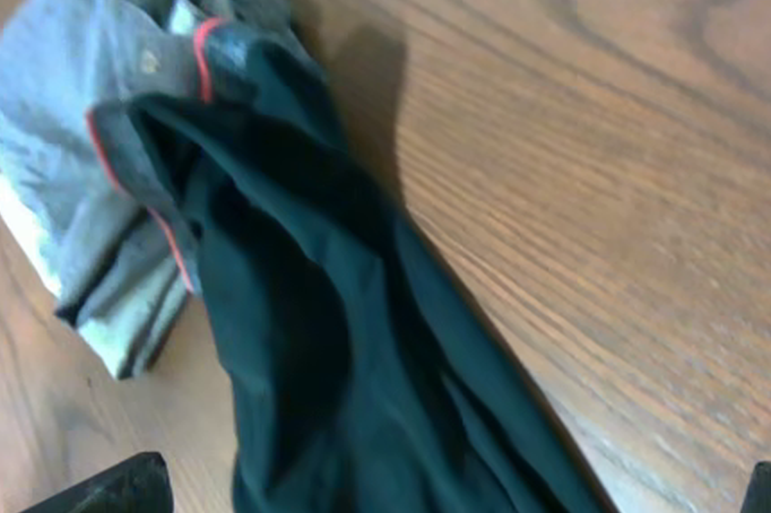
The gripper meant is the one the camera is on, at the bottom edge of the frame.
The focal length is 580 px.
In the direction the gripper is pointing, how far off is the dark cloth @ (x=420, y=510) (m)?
I'd say 0.14 m.
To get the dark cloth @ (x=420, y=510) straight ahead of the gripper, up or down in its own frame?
You'd move down.
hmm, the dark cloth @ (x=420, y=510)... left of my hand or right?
Should be left.
